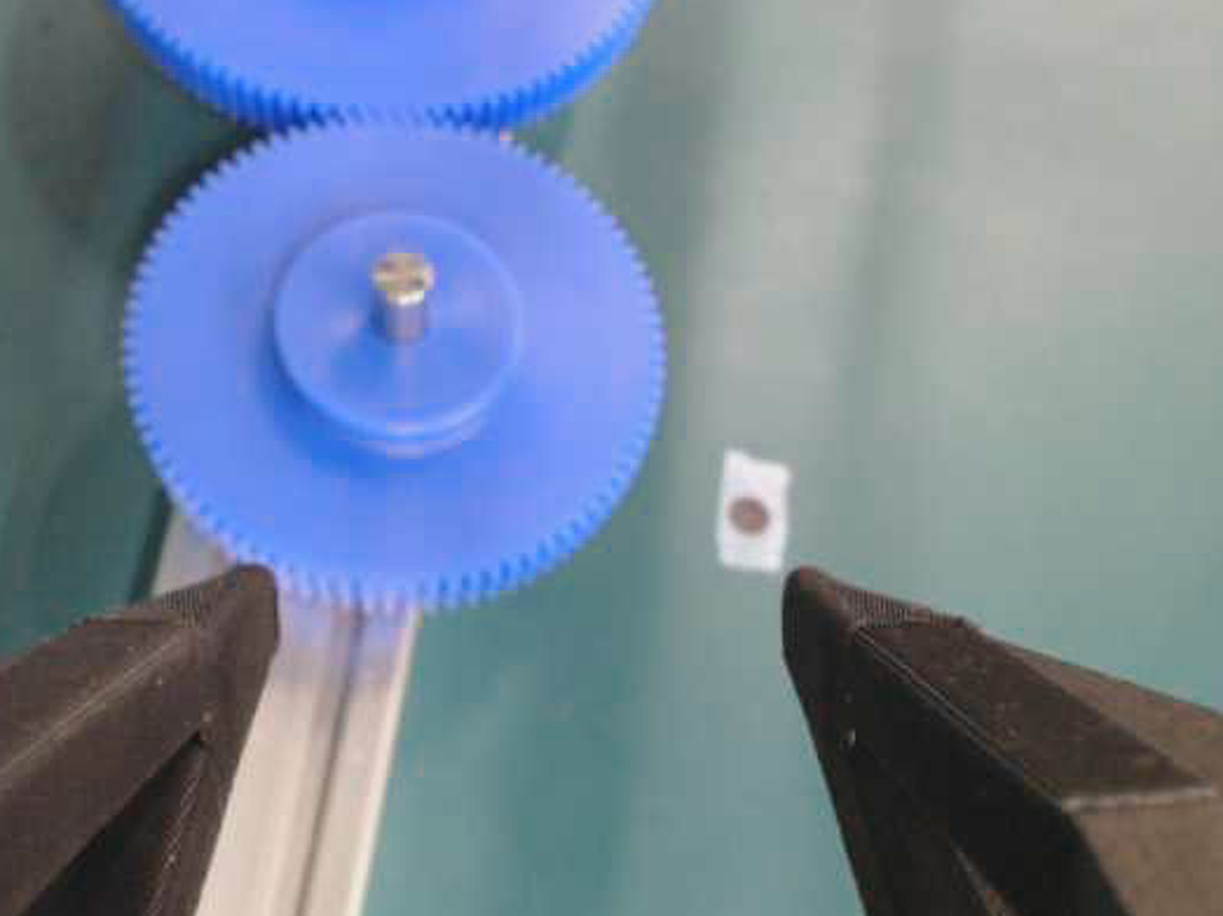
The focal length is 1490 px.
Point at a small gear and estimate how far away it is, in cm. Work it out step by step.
Location: (279, 59)
Opposite edges: (155, 59), (617, 59)
Apparent size = 617 - 155 = 462 px
Actual size ~ 11.9 cm
Distance from the camera = focal length * actual size / apparent size = 1490 * 11.9 / 462 = 38.4 cm
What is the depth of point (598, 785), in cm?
36.7
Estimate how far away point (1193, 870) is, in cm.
8.3
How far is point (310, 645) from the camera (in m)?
0.36
